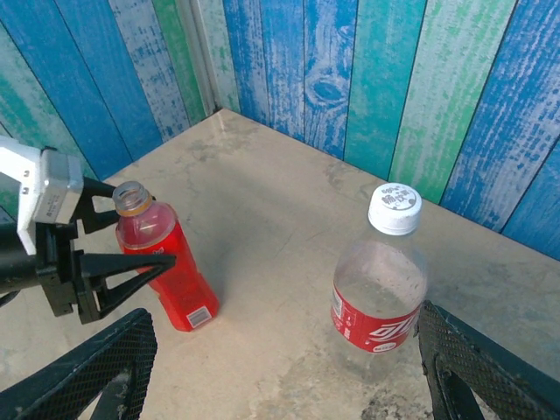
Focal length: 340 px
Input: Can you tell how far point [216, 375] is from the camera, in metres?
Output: 0.391 metres
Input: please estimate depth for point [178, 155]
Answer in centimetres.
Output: 68.6 centimetres
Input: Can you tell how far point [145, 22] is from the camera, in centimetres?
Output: 64.0 centimetres
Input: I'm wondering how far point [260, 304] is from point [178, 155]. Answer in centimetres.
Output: 37.7 centimetres
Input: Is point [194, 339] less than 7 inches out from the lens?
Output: Nope
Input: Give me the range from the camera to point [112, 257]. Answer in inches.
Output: 10.7 inches
